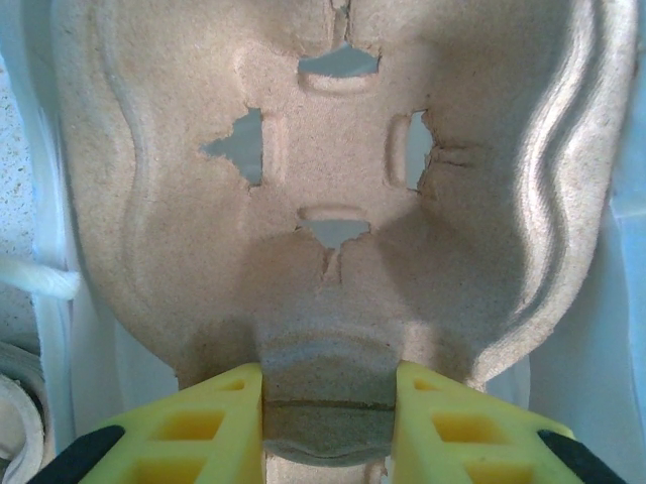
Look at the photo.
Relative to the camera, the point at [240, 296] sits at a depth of 10 centimetres.
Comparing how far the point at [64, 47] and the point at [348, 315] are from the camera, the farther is the point at [348, 315].
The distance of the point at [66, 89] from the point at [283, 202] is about 6 centimetres.
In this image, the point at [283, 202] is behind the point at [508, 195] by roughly 3 centimetres.
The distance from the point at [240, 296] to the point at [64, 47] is 6 centimetres.
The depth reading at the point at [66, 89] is 7 centimetres.
